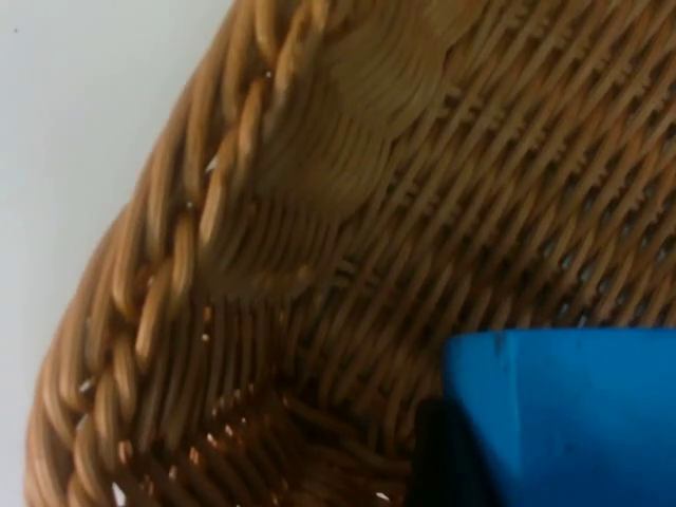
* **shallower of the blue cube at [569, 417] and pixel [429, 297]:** The blue cube at [569, 417]
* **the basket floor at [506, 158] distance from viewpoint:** 0.155m
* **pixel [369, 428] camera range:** 0.153m
